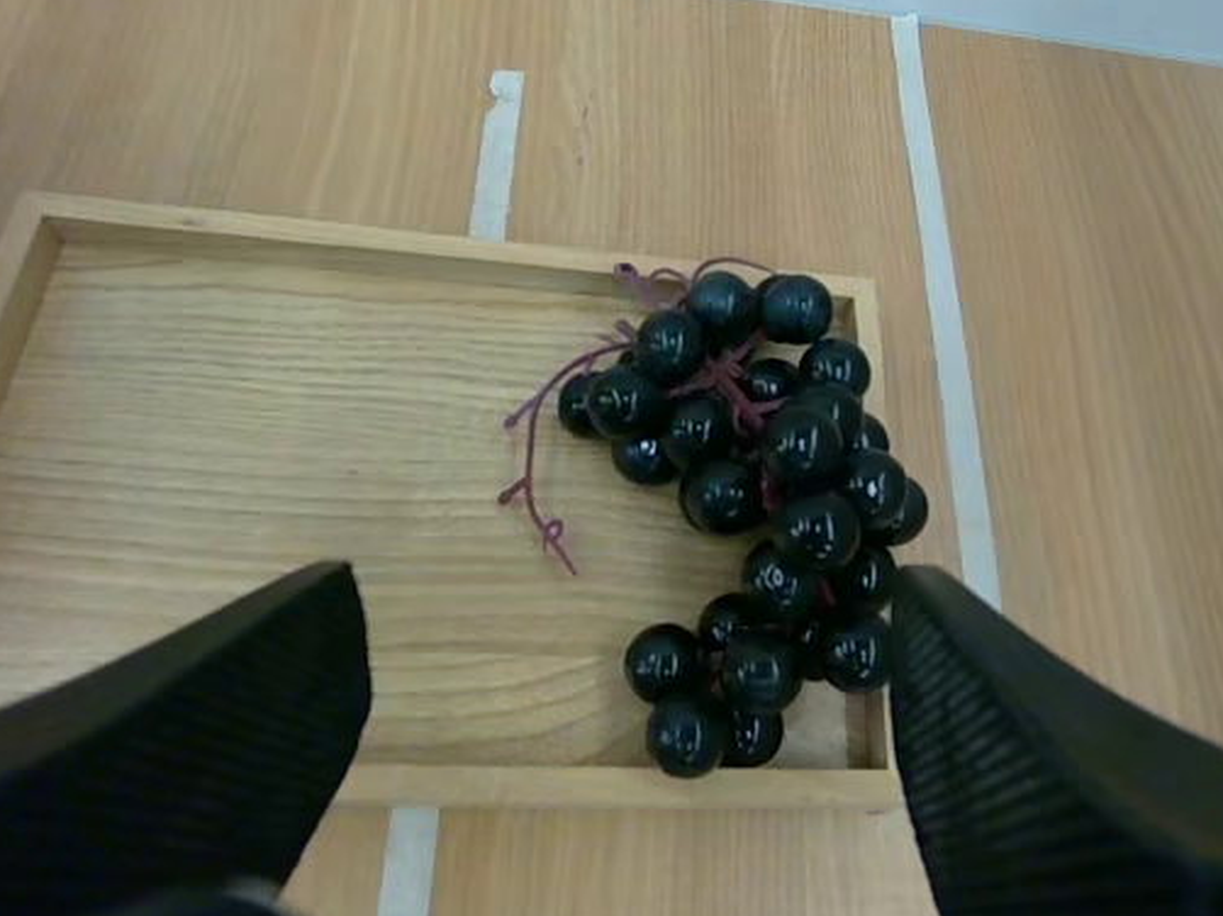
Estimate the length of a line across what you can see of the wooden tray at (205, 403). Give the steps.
True size ≈ 15.7 cm
Opposite edges: (401, 802), (457, 240)
Size in the image = √((457 − 401)² + (802 − 240)²) = 565 px
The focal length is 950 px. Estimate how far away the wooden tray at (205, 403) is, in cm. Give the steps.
Depth = focal length × true size / size in the image = 950 × 15.7 / 565 = 26.4 cm
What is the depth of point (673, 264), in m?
0.302
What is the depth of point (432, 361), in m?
0.288
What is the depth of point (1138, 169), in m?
0.396
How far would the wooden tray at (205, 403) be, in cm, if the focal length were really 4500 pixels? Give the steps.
Depth = focal length × true size / size in the image = 4500 × 15.7 / 565 = 125.0 cm
